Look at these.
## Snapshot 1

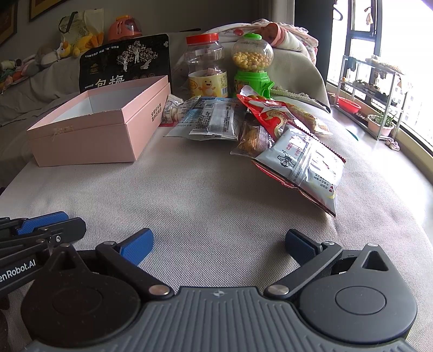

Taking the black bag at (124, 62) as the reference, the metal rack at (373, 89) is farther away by 1178 millimeters.
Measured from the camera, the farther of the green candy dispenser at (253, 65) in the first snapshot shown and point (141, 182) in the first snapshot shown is the green candy dispenser at (253, 65) in the first snapshot shown.
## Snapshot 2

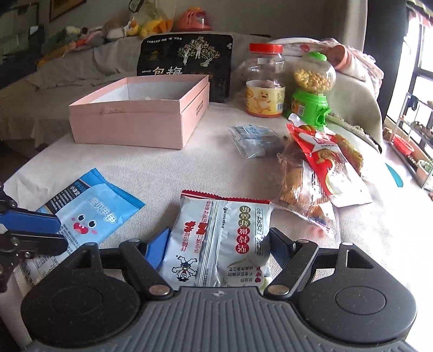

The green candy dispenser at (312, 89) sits 318 millimeters from the camera.
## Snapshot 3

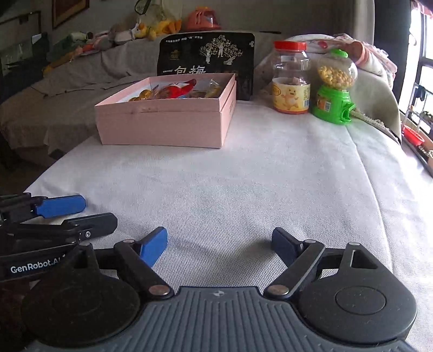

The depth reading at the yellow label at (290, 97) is 345 millimeters.
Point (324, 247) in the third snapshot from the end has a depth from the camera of 88 millimeters.
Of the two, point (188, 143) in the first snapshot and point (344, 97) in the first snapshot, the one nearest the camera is point (188, 143) in the first snapshot.
